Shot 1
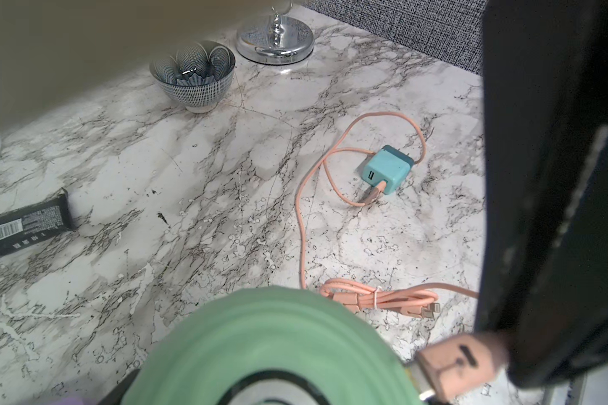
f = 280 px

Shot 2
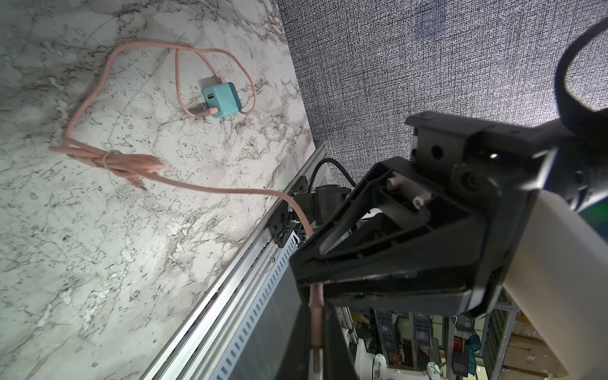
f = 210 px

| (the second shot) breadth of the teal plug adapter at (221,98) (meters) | 0.047 |
